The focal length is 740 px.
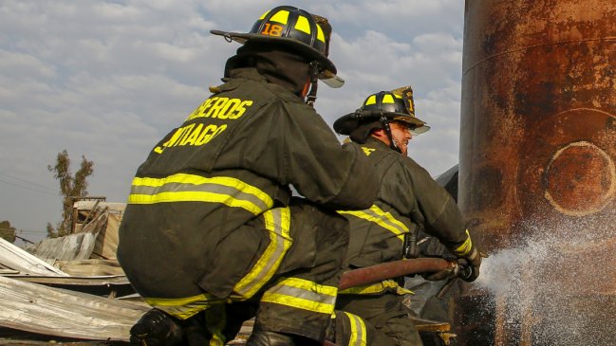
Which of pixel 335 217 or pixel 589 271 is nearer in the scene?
pixel 335 217

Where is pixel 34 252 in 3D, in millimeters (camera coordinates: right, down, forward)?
(-4953, 1445, 13359)

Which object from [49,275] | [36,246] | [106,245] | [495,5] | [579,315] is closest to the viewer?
[579,315]

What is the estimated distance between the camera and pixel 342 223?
8.71 ft

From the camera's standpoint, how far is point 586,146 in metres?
5.16

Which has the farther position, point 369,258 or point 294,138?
point 369,258

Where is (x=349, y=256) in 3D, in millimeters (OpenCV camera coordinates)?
(219, 438, 3865)

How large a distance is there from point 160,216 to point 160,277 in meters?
0.19

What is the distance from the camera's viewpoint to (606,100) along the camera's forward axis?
16.9ft

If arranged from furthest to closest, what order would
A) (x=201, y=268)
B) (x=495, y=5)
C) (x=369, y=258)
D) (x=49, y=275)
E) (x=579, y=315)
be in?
1. (x=49, y=275)
2. (x=495, y=5)
3. (x=579, y=315)
4. (x=369, y=258)
5. (x=201, y=268)

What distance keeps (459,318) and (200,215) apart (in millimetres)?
3945

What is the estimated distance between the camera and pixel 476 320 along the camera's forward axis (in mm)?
5551

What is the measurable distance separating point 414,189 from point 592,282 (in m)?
1.83

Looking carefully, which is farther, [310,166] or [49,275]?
[49,275]

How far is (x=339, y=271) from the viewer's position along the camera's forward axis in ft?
8.61

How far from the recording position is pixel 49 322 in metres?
5.09

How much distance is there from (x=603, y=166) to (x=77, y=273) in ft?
18.2

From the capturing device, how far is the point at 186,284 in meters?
2.30

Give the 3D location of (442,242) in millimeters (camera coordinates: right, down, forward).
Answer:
(752, 387, 4113)

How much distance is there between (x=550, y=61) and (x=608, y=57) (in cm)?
40

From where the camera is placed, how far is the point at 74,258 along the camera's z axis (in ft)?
35.2

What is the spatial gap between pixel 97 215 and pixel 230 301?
13.1 meters

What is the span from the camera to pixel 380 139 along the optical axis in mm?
4453
